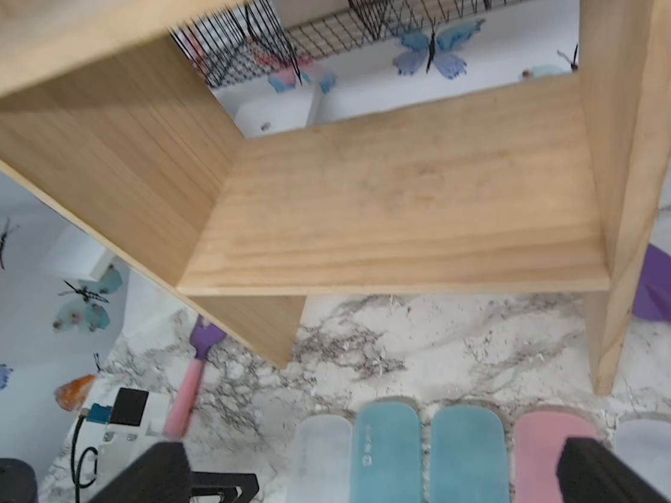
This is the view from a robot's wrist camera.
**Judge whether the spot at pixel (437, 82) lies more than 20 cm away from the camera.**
Yep

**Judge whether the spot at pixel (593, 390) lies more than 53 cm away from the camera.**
Nope

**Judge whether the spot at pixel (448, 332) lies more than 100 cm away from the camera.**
Nope

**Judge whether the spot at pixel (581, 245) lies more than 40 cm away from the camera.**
Nope

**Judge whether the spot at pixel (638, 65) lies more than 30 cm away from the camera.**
Nope

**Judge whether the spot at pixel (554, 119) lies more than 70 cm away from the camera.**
Nope

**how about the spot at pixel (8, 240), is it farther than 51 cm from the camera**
Yep

